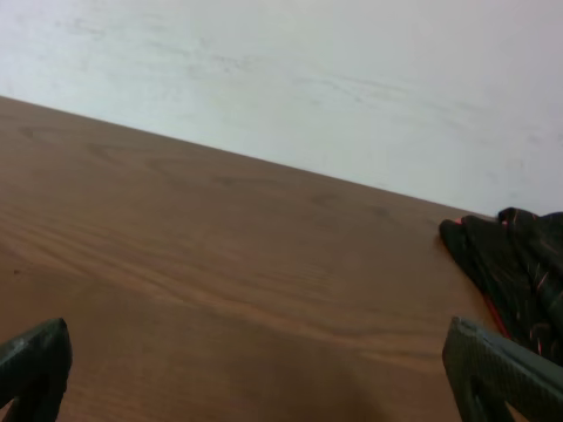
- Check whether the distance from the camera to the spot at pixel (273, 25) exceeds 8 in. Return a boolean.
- True
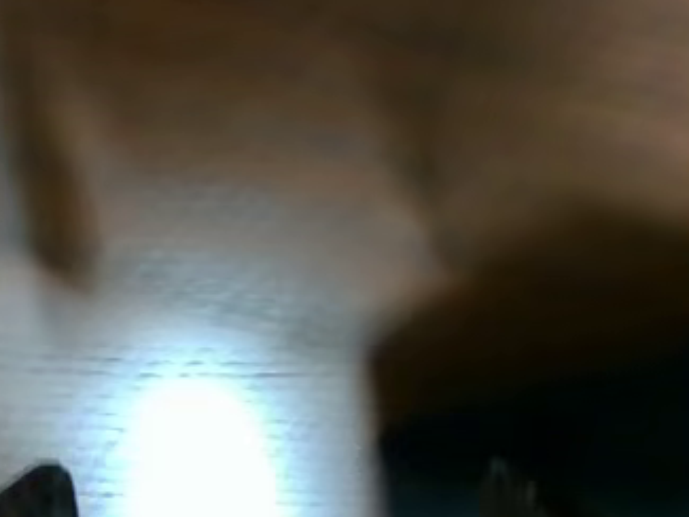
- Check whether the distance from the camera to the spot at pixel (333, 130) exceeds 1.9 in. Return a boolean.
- True
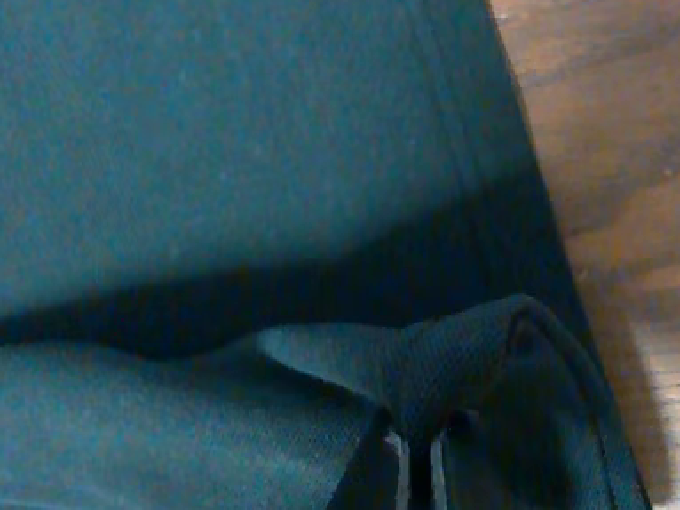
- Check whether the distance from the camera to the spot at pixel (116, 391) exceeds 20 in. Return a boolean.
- False
